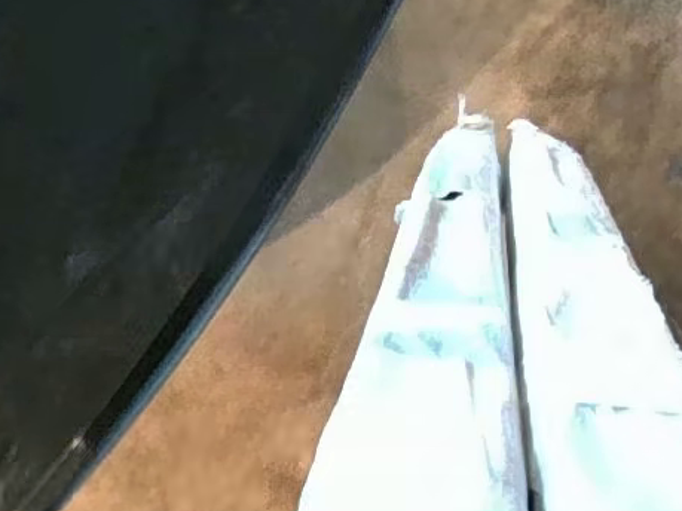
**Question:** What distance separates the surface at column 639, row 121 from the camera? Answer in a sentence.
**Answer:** The distance from the camera to the surface at column 639, row 121 is 59.4 cm.

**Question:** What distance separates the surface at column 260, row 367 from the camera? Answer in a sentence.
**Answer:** The distance from the camera to the surface at column 260, row 367 is 61.3 cm.

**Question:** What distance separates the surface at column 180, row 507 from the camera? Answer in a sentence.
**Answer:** The distance from the camera to the surface at column 180, row 507 is 61.7 cm.

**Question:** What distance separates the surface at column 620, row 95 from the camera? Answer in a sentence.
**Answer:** The distance from the camera to the surface at column 620, row 95 is 59.6 cm.

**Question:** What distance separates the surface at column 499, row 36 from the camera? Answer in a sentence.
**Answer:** The distance from the camera to the surface at column 499, row 36 is 60.3 cm.

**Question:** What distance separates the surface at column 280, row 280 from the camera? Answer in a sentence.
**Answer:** The distance from the camera to the surface at column 280, row 280 is 61.3 cm.

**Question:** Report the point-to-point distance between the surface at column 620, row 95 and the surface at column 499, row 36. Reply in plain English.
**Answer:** Straight-line distance, the surface at column 620, row 95 to the surface at column 499, row 36: 8.5 cm.

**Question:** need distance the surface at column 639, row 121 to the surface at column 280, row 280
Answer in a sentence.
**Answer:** The segment joining the surface at column 639, row 121 and the surface at column 280, row 280 has a length of 24.9 cm.

